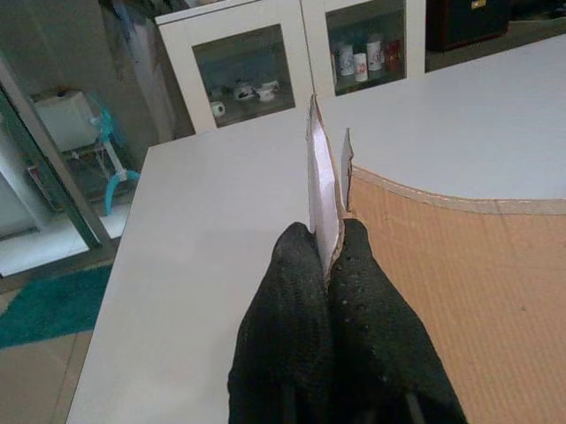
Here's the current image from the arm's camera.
more remote of the spot at (x=194, y=50) and the spot at (x=426, y=351) = spot at (x=194, y=50)
range to the spot at (x=172, y=365) (millimetres) = 240
depth at the spot at (x=246, y=329) (millimetres) = 66
farther item, the spot at (x=417, y=319) vs the spot at (x=279, y=96) = spot at (x=279, y=96)
measured depth of the spot at (x=549, y=396) (millimetres) = 156
